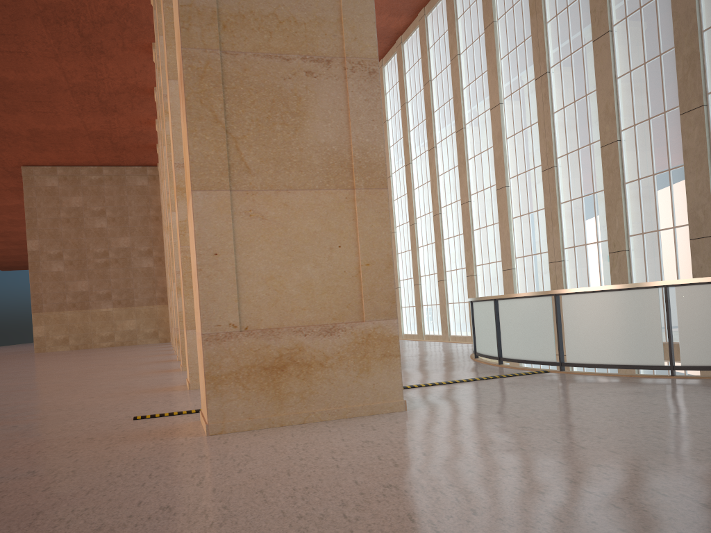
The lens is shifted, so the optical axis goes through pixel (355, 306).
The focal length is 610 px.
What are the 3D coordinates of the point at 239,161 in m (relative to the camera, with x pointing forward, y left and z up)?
(9.07, 1.72, 2.15)

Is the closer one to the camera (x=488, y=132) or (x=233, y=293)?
(x=233, y=293)

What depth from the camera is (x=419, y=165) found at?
3457 centimetres

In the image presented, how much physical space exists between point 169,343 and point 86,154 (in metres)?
18.4

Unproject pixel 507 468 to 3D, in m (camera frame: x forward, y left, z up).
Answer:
(5.90, -1.46, -1.56)

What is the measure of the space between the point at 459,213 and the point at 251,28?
22141 mm

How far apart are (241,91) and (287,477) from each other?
19.0ft

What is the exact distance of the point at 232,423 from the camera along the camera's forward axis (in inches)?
349

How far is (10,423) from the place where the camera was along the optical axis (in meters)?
11.5

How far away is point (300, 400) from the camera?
9200 mm

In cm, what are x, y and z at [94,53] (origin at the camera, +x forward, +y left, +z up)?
(3487, 1484, 1437)

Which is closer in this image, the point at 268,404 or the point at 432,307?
the point at 268,404

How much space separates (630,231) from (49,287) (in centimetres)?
5299

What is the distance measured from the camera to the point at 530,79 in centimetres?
2400

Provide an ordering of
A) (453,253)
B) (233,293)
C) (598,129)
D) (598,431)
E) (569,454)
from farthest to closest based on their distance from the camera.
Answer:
1. (453,253)
2. (598,129)
3. (233,293)
4. (598,431)
5. (569,454)

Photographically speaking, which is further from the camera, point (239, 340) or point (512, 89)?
point (512, 89)

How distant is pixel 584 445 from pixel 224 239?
5540mm

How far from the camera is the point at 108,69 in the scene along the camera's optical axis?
122ft

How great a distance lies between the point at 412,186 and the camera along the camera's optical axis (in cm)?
3536

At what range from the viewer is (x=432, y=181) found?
32.6m

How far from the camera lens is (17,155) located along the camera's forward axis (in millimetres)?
53434

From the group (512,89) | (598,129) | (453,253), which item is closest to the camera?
(598,129)

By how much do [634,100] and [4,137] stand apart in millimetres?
47043
